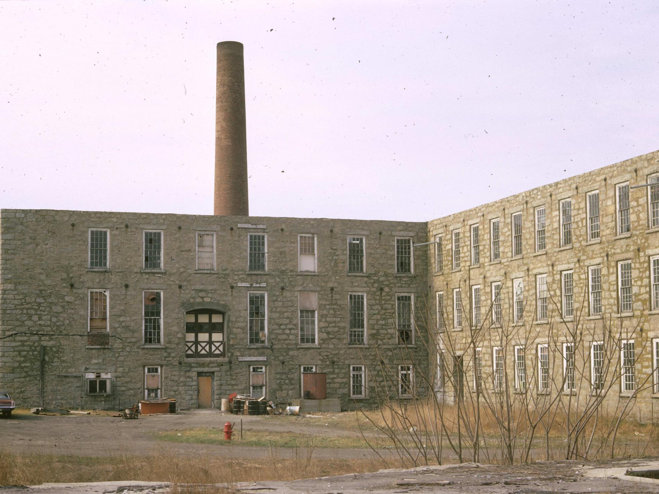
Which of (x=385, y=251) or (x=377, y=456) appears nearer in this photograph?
(x=377, y=456)

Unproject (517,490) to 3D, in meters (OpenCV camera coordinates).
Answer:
(2.49, 3.23, 11.34)

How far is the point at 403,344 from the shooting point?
15.4 m

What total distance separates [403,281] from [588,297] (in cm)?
1407

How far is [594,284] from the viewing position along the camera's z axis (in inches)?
1204

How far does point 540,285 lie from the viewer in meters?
33.6

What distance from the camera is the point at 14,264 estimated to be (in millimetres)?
37682

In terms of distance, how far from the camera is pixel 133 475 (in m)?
15.0

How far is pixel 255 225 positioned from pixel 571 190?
51.2 ft

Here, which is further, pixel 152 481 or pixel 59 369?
pixel 59 369

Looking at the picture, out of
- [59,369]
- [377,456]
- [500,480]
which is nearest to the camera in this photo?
[500,480]

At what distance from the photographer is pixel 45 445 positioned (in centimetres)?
2271

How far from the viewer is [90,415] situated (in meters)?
35.6

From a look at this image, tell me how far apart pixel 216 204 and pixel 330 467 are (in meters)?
27.8

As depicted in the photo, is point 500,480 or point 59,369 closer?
point 500,480

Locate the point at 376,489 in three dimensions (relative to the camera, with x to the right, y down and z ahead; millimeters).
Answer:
(652, 3395, 11970)

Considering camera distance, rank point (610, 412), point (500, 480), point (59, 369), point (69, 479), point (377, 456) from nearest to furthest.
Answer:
1. point (500, 480)
2. point (69, 479)
3. point (377, 456)
4. point (610, 412)
5. point (59, 369)

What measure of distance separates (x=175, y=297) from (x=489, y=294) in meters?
14.3

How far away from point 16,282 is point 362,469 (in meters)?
25.8

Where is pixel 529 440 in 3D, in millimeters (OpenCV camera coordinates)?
(3243, 3132, 13844)

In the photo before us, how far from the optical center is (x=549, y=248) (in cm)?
3309

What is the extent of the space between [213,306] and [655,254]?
20.3m

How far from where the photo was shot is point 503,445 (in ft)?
49.5
